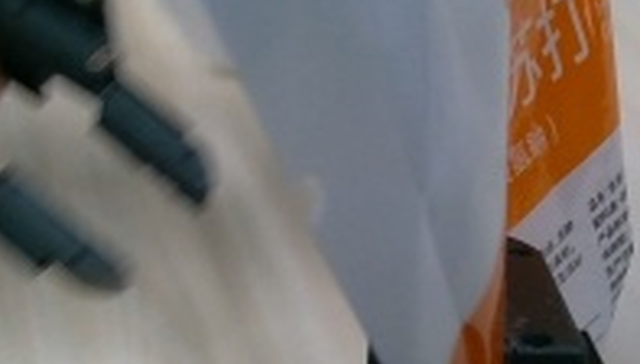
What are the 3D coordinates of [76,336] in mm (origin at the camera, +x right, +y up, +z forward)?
(-91, -59, 274)

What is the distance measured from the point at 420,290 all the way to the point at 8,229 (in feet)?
0.490

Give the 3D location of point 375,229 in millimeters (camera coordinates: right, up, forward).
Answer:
(4, -4, 54)

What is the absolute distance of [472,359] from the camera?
0.213 feet

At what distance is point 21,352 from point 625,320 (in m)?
0.220

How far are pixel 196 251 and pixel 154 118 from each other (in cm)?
9.0

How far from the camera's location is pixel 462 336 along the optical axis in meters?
0.063

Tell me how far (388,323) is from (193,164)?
0.499 ft

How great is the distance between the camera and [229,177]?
300mm

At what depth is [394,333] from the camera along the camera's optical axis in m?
0.056

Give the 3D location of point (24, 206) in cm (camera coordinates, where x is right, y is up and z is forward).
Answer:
(-7.2, -0.6, 18.2)

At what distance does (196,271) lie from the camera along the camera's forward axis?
277mm

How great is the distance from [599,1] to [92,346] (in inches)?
8.83

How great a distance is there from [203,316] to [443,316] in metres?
0.213

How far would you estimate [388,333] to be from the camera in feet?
0.183

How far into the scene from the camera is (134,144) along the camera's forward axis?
7.95 inches

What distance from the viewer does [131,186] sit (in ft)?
1.022

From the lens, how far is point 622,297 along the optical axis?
0.224 meters
